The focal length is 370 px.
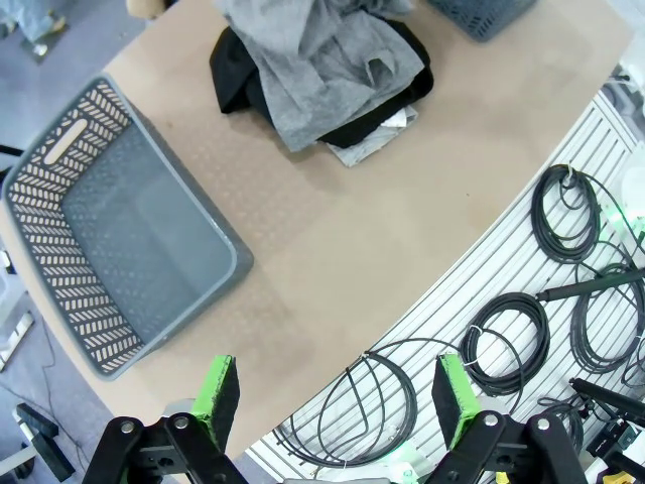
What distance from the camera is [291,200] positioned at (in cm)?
46.1

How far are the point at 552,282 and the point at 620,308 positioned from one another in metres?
0.202

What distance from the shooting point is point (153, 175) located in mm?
464

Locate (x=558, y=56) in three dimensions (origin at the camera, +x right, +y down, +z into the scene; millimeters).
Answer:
(394, -304, 459)

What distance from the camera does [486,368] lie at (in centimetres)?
57.8

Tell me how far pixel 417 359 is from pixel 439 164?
0.327 m

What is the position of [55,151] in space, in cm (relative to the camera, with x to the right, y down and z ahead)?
(-35.6, -11.8, 38.7)

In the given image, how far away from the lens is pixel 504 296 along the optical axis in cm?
57.3

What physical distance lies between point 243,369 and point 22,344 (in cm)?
170.1

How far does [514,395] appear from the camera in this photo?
0.565 meters

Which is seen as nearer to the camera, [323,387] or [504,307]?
[323,387]

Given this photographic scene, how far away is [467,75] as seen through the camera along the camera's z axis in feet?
1.518

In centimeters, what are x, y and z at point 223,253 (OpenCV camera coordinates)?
(-12.6, 1.7, 45.6)

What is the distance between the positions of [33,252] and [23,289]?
150.4 cm

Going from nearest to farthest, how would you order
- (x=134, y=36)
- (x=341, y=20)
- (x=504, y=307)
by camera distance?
(x=341, y=20) < (x=504, y=307) < (x=134, y=36)

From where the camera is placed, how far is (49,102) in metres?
1.412

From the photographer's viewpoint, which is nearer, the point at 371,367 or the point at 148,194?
the point at 148,194

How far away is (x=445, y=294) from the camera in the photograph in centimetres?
59.0

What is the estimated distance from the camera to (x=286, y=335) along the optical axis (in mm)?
451

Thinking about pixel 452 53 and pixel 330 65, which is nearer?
pixel 330 65

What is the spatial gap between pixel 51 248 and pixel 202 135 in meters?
0.260

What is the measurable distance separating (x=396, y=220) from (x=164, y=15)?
1.636 ft

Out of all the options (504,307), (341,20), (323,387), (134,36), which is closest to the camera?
(341,20)
